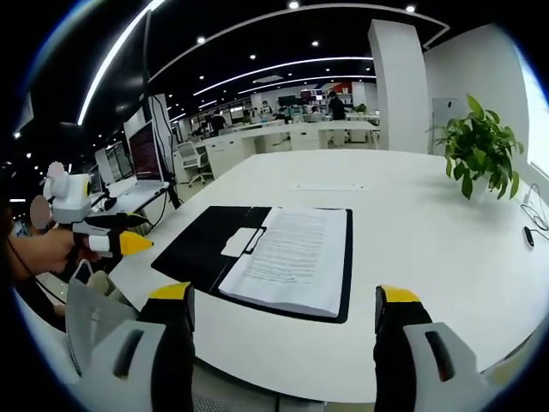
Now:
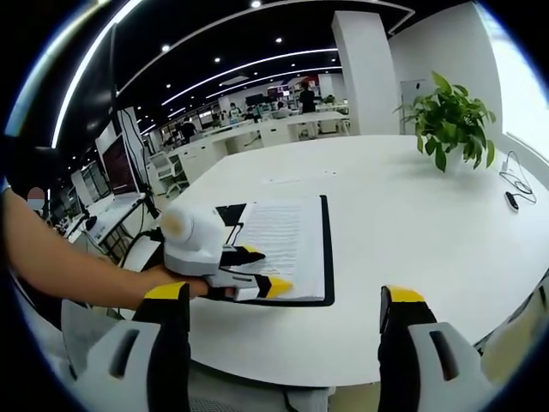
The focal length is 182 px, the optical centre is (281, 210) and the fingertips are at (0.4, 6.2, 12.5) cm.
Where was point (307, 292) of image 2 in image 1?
[321, 306]
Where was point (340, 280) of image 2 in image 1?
[356, 298]
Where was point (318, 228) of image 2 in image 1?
[341, 243]
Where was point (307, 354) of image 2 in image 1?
[312, 367]
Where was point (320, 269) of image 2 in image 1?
[337, 284]
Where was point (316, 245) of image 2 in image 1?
[336, 260]
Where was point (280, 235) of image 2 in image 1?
[302, 245]
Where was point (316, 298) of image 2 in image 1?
[330, 314]
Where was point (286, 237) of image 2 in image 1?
[308, 247]
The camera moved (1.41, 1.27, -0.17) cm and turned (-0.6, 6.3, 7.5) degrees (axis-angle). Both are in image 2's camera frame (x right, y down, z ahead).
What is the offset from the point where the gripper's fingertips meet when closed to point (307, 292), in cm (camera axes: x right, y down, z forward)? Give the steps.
In image 1: (321, 306)
Lens distortion: too large to triangulate
Depth by eye ≈ 25.1 cm
Right of the camera ≈ 3.8 cm
Down from the camera ≈ 12.2 cm
From the fingertips = (right, down, depth) - fingertips = (3.8, 12.2, 25.1) - (0.4, 6.2, 12.5) = (3.4, 6.0, 12.6) cm
Between the fingers? no
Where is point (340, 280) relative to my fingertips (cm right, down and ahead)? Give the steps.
In image 1: (356, 298)
Lens distortion: too large to triangulate
Depth by eye ≈ 26.7 cm
Right of the camera ≈ 9.6 cm
Down from the camera ≈ 11.2 cm
From the fingertips = (right, down, depth) - fingertips = (9.6, 11.2, 26.7) - (0.4, 6.2, 12.5) = (9.2, 5.0, 14.2) cm
Between the fingers? no
